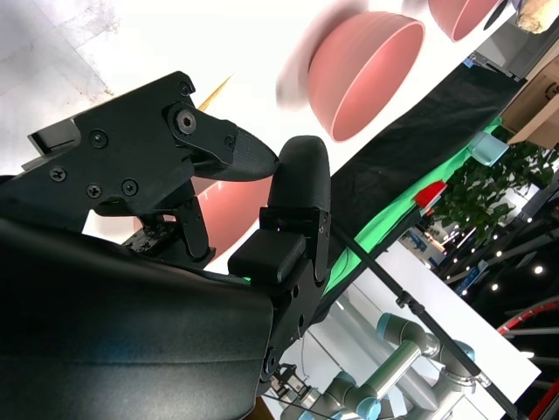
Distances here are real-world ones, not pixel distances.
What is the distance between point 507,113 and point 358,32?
1657 mm

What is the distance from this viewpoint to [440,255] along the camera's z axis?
4302 millimetres

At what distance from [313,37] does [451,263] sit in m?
4.403

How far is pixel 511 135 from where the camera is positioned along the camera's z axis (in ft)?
5.275

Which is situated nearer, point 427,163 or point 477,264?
point 427,163

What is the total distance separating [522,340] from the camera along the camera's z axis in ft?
9.437

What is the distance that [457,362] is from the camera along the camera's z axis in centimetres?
116.8

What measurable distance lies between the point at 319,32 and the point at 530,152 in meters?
2.882

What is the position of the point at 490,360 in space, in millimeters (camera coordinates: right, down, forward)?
(855, 603, 1396)

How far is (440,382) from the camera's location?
4.036 feet

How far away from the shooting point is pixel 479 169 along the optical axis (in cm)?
268.6

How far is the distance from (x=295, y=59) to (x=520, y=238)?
418.4 cm

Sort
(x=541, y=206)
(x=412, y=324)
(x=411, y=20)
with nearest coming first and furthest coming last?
(x=411, y=20) → (x=412, y=324) → (x=541, y=206)

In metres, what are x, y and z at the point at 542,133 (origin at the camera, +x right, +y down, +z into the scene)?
(1.190, -0.362, 1.552)

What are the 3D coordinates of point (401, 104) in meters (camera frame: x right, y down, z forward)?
(0.211, -0.192, 0.608)

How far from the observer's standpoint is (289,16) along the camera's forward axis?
24.4cm

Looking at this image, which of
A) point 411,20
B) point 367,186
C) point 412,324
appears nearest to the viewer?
point 411,20

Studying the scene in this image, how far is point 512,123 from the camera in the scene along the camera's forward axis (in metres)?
1.567

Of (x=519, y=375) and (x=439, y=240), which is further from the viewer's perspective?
(x=439, y=240)

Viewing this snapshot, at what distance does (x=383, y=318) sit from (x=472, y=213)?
6.352ft

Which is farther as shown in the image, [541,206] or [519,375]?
[541,206]

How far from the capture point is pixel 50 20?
0.457ft

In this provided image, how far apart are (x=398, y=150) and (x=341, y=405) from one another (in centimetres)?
74.0
